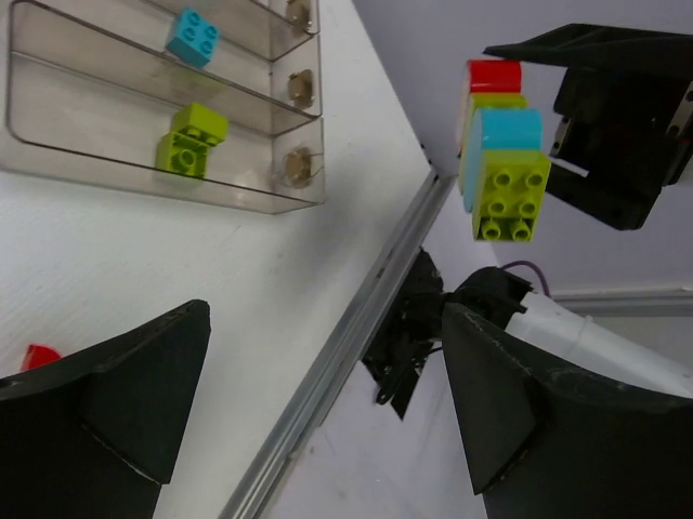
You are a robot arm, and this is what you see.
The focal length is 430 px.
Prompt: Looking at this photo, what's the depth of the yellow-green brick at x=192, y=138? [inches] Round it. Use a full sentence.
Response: The yellow-green brick at x=192, y=138 is at a depth of 13 inches.

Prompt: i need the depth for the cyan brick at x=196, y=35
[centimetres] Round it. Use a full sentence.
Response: Along the camera's viewing axis, the cyan brick at x=196, y=35 is 34 centimetres out.

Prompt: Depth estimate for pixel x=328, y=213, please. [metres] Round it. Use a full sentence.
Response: The camera sees pixel x=328, y=213 at a depth of 0.47 metres.

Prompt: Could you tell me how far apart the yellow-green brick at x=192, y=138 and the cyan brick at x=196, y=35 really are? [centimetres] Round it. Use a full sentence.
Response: From the yellow-green brick at x=192, y=138 to the cyan brick at x=196, y=35 it is 9 centimetres.

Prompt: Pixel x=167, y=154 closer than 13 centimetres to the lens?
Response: No

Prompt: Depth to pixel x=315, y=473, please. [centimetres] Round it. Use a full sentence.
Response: The camera is separated from pixel x=315, y=473 by 42 centimetres.

